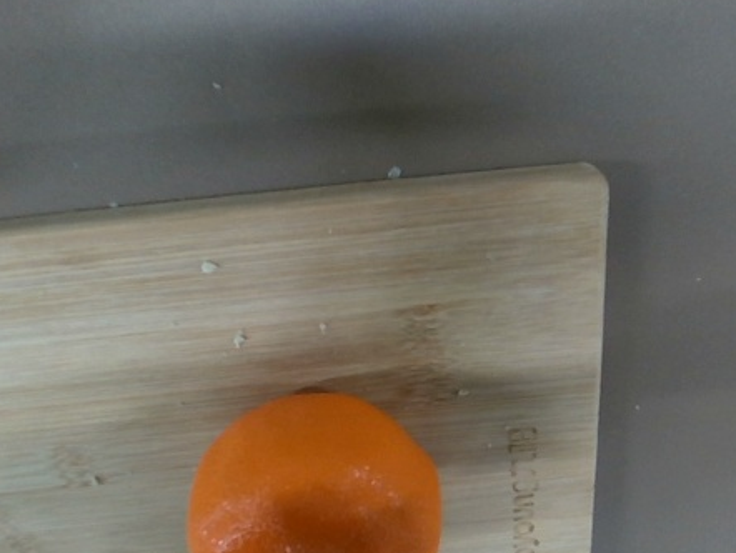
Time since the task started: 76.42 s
In this image, is the point at (x=455, y=477) over 0.1 meters away from the camera? Return JSON. -> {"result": true}
Give me the depth of the orange at (x=315, y=543). (Unit: m) Return JSON. -> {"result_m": 0.162}
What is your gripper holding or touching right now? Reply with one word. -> Nothing
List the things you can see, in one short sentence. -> I can see an orange, a wooden cutting board, some small crumbs and a grey surface.
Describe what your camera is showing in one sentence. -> A bright orange fruit sits on a light wooden board with engraved lettering, with pale crumbs scattered on the board and the grey surface around it.
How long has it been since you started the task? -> 76.42 seconds
How far into the scene is the point at (x=675, y=372), counting from the camera? (Unit: m) Return JSON. -> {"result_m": 0.217}
Of the point at (x=438, y=7) and the point at (x=596, y=533), which lies nearer to the camera? Return JSON. -> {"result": "point at (x=438, y=7)"}
